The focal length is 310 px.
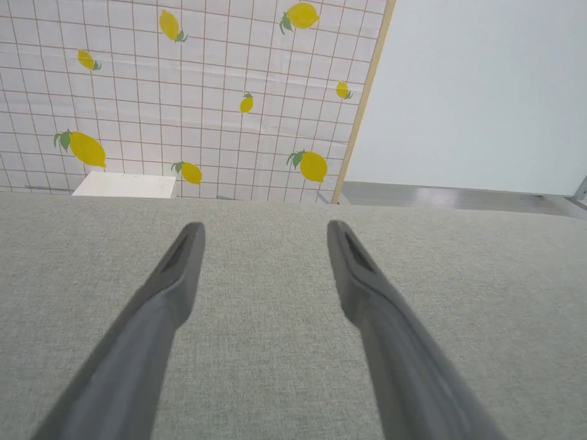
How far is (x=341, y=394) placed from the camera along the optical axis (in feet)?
0.55

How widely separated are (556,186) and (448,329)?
1355 millimetres

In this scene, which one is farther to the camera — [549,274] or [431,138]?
[431,138]

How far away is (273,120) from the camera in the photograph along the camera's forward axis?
2.360 feet

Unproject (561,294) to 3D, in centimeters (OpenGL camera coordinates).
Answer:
(22.9, -6.4, -29.1)

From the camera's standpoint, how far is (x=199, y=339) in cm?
17.6

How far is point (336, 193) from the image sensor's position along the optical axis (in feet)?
2.81

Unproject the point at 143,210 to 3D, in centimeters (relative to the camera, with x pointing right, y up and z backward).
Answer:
(-14.1, 0.9, -27.7)

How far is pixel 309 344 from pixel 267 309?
0.112 feet

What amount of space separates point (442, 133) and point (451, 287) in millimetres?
891

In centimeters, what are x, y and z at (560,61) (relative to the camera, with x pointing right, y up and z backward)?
(78.6, 47.0, -97.1)

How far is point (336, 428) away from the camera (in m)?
0.15

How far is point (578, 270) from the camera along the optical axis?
338 mm

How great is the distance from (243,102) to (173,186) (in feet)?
0.84

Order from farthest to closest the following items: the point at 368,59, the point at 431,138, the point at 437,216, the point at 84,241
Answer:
the point at 431,138
the point at 368,59
the point at 437,216
the point at 84,241

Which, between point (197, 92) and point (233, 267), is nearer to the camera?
point (233, 267)

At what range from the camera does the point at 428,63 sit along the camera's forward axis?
0.89 m

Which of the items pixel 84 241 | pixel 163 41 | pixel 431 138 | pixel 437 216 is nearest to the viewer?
pixel 84 241

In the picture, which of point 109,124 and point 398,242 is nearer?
point 398,242

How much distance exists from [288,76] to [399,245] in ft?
1.68

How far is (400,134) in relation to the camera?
1.00 m

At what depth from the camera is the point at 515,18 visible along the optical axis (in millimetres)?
873

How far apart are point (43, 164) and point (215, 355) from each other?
75.2 cm
